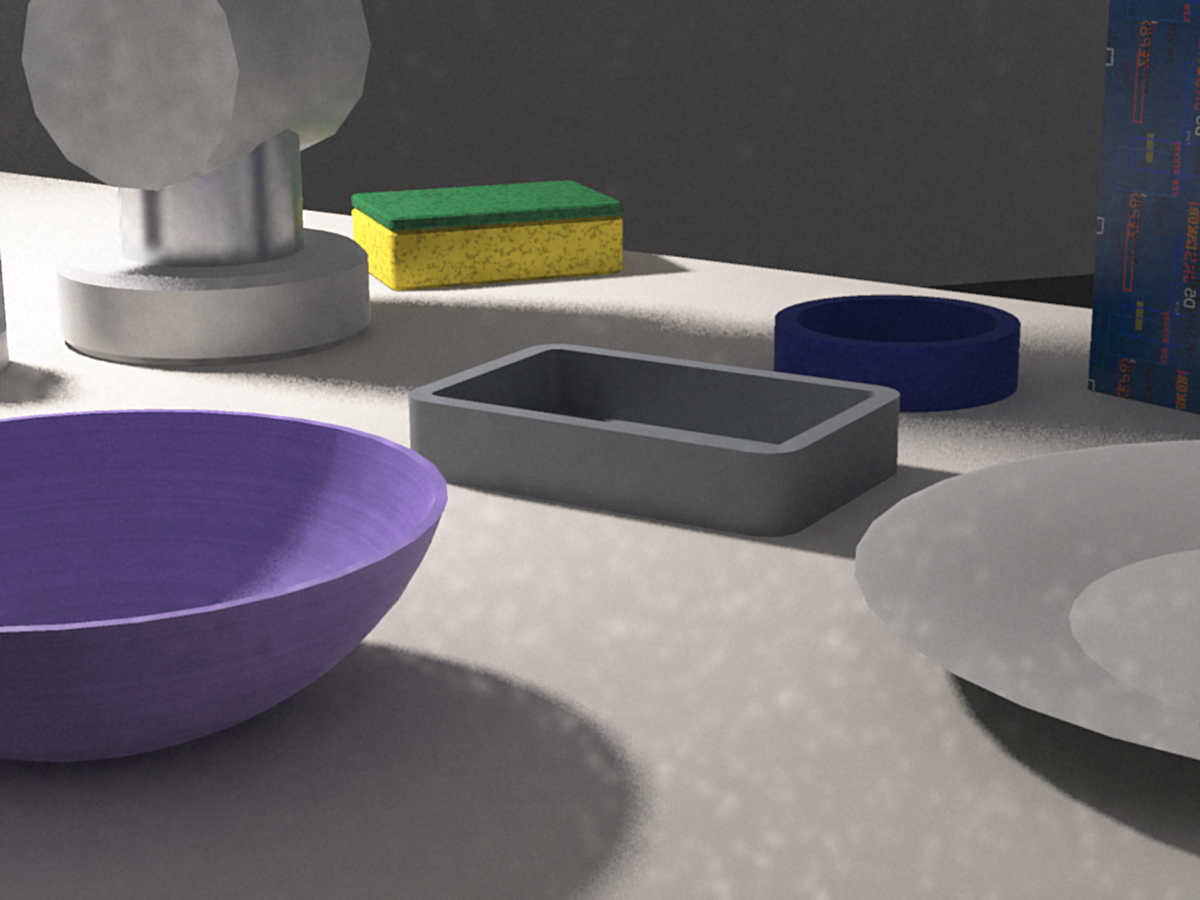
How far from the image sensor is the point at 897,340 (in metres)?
0.870

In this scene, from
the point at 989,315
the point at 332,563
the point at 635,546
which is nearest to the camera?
the point at 332,563

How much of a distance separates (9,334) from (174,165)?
127mm

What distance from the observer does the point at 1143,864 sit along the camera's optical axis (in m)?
0.449

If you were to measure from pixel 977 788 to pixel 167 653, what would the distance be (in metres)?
0.178

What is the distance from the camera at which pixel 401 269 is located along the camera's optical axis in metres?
1.000

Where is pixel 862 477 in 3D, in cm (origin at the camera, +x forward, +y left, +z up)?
(69.4, -8.3, -0.9)

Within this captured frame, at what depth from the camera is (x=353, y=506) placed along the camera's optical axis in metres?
0.577

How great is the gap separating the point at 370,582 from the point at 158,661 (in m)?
0.052

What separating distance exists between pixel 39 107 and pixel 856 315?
0.332 m

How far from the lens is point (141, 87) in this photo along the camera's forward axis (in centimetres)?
84.6

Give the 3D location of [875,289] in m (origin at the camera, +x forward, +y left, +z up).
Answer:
(1.001, -0.125, 0.073)

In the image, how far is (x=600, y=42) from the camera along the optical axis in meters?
3.752

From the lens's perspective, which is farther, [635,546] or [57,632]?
[635,546]

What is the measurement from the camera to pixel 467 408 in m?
0.700

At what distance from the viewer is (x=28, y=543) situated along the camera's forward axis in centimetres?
59.0

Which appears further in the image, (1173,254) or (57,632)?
(1173,254)
